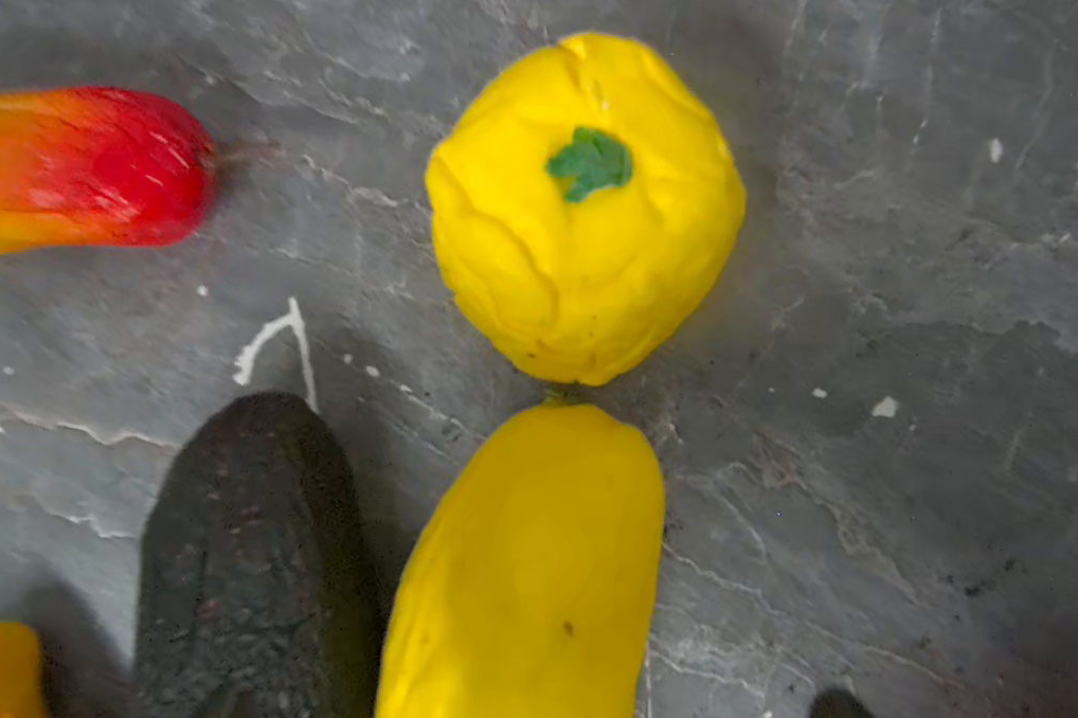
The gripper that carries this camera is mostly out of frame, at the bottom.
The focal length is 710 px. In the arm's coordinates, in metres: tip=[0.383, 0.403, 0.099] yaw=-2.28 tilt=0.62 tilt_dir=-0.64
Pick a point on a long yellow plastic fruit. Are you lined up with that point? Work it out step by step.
Long yellow plastic fruit: at (519, 624)
Going straight down, the gripper lands at: (552, 638)
Gap right in the picture ≈ -0.006 m
Gap up in the picture ≈ 0.002 m
Picture right, in the arm's axes = (cos(yaw), sin(yaw)) = (cos(-2.28), sin(-2.28)) = (-0.651, -0.759)
Picture up, in the arm's axes = (-sin(yaw), cos(yaw)) = (0.759, -0.651)
Move = gap right × picture right + gap up × picture up = -0.006 × (-0.651, -0.759) + 0.002 × (0.759, -0.651) = (0.005, 0.003) m
New position = tip + move = (0.383, 0.403) + (0.005, 0.003) = (0.388, 0.406) m
Distance to move = √(0.005² + 0.003²) = 0.006 m
Lined up (within 0.02 m)? 0.006 < 0.02, so yes
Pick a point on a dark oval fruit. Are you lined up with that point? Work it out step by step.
Dark oval fruit: at (257, 611)
Going straight down, the gripper lands at: (552, 638)
Gap right in the picture ≈ -0.061 m
Gap up in the picture ≈ 0.000 m
Picture right, in the arm's axes = (cos(yaw), sin(yaw)) = (cos(-2.28), sin(-2.28)) = (-0.651, -0.759)
Picture up, in the arm's axes = (-sin(yaw), cos(yaw)) = (0.759, -0.651)
Move = gap right × picture right + gap up × picture up = -0.061 × (-0.651, -0.759) + 0.000 × (0.759, -0.651) = (0.040, 0.046) m
New position = tip + move = (0.383, 0.403) + (0.040, 0.046) = (0.423, 0.449) m
Distance to move = √(0.040² + 0.046²) = 0.061 m
Lined up (within 0.02 m)? 0.061 ≥ 0.02, so no
